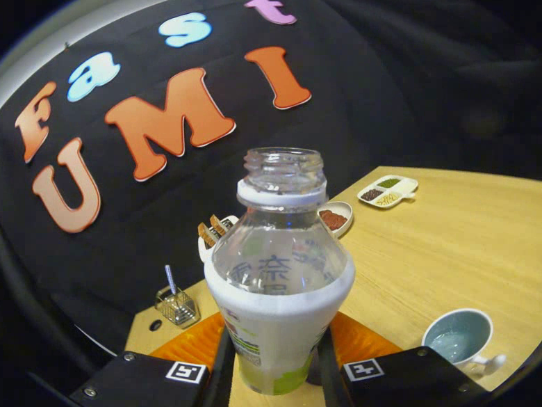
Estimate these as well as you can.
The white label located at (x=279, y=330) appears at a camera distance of 74 millimetres.
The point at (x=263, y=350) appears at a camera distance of 85 millimetres.
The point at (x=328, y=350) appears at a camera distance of 84 millimetres.
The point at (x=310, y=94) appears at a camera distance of 765 millimetres.
